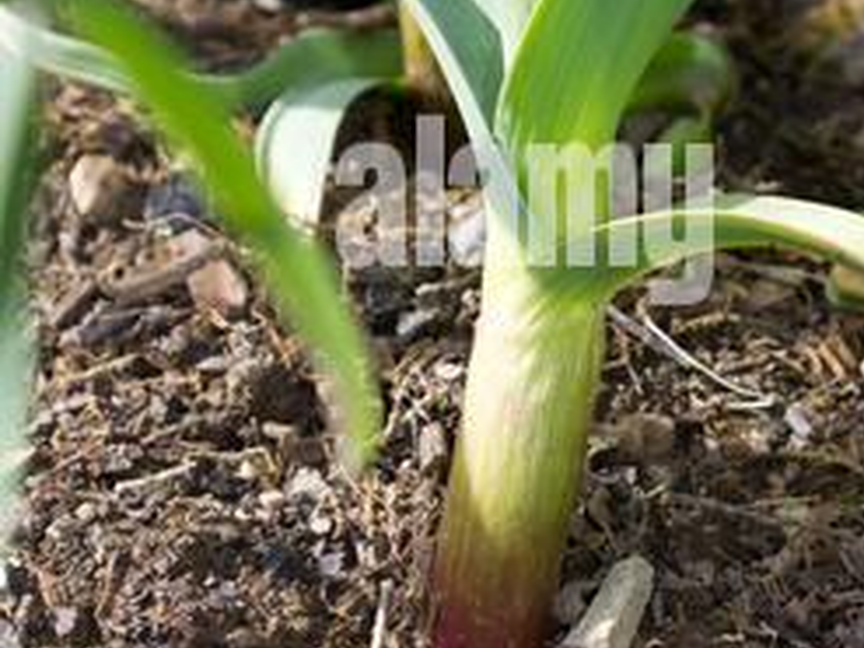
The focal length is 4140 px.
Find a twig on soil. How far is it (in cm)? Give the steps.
Location: (690, 362)
Opposite edges: (610, 309), (764, 411)
Size in the image = √((764 - 610)² + (411 - 309)²) = 185 px
True size ≈ 5.4 cm
Depth = focal length × true size / size in the image = 4140 × 5.4 / 185 = 120.8 cm
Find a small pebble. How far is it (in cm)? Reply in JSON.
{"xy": [613, 618], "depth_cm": 113.1}
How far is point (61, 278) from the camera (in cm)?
124.3
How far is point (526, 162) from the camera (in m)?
1.07
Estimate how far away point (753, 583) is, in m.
1.15
